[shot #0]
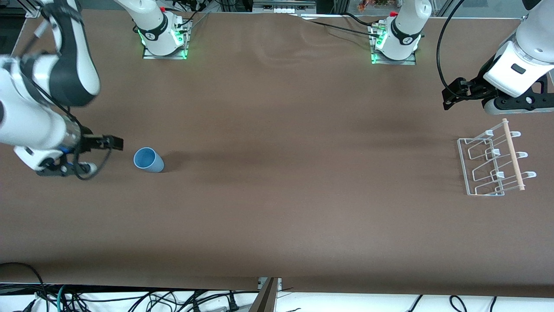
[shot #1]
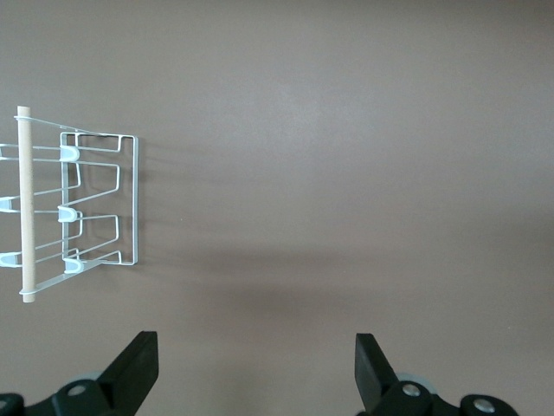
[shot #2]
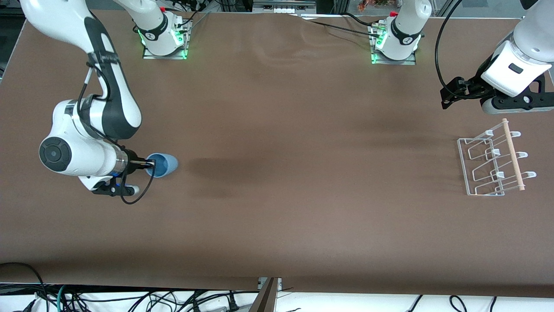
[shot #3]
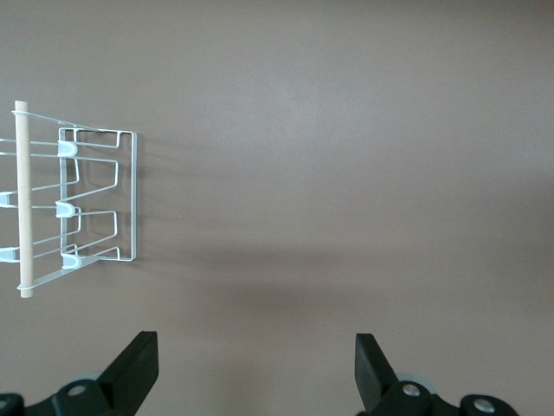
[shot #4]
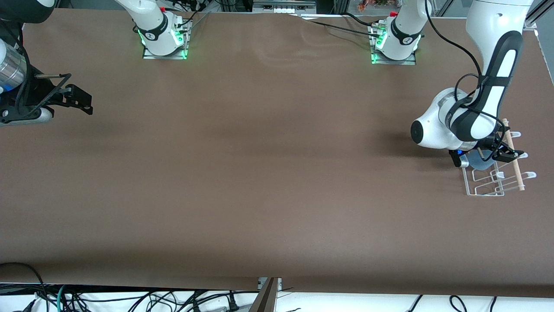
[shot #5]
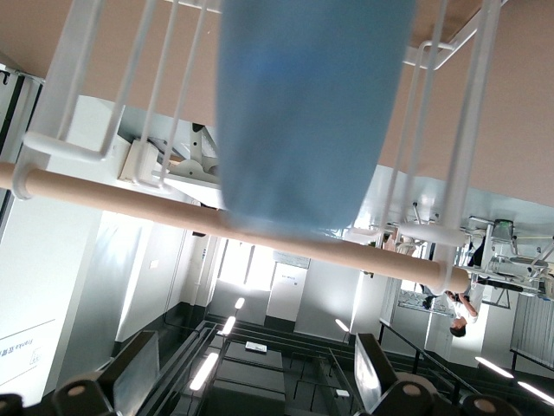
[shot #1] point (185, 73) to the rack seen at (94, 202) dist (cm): 28.0
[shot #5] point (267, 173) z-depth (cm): 13.4
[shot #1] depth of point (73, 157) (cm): 43.1
